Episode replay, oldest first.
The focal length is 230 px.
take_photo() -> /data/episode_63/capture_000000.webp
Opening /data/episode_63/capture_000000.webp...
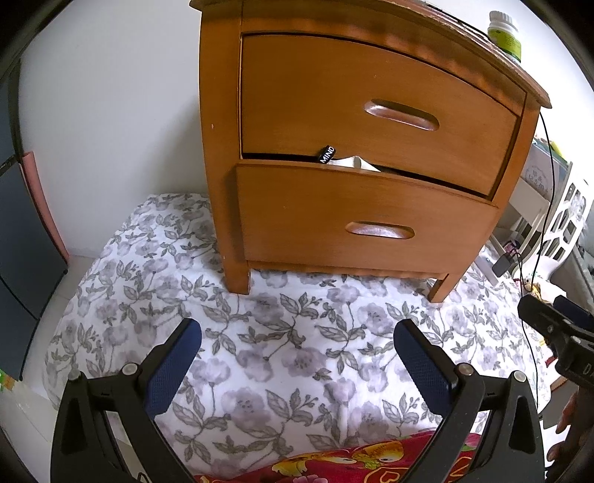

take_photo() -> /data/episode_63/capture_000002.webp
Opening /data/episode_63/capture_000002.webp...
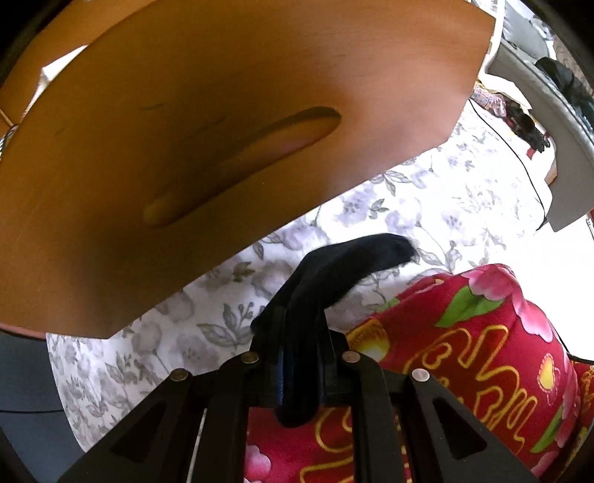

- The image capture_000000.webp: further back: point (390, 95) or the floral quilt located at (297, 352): floral quilt located at (297, 352)
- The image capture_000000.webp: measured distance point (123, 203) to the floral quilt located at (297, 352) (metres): 0.902
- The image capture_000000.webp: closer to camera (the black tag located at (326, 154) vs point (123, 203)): black tag located at (326, 154)
